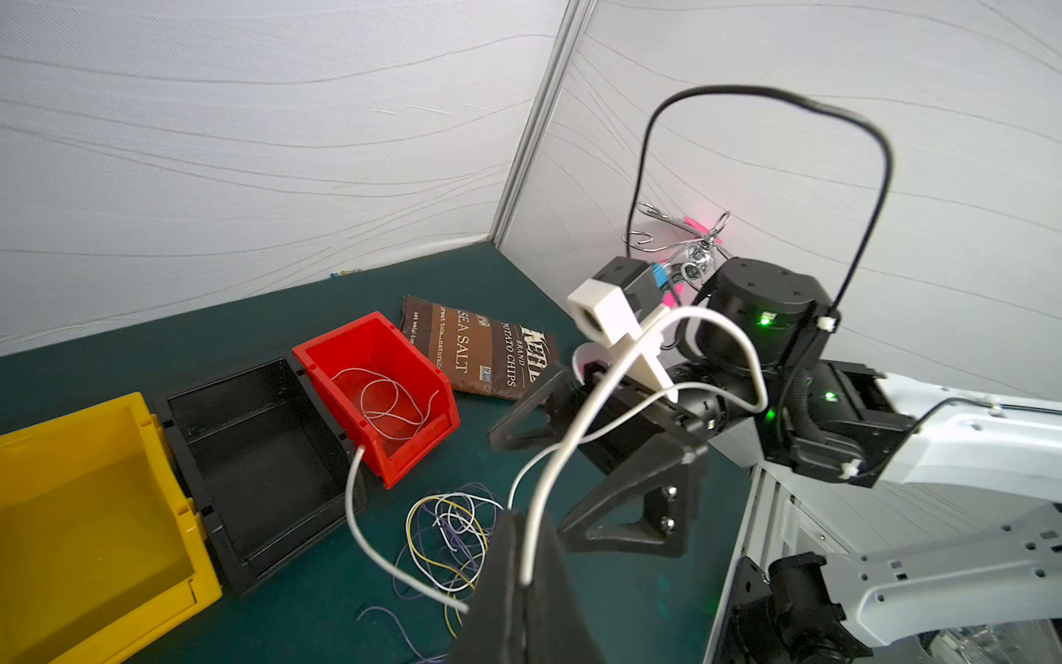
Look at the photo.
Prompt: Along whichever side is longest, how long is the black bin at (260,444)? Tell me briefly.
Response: Around 0.180m, longest side.

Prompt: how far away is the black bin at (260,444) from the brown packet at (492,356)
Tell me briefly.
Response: Close to 0.318m.

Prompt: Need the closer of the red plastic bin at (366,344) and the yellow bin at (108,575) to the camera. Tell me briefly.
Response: The yellow bin is nearer the lens.

